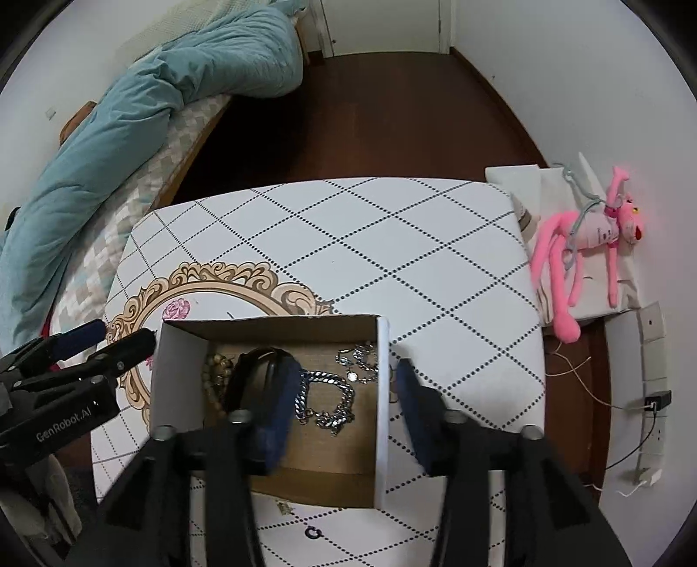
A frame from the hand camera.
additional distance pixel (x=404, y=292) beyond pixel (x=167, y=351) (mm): 52
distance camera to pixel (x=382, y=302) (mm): 237
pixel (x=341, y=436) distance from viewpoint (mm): 200
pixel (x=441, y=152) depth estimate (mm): 872
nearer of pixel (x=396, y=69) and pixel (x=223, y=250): pixel (x=223, y=250)
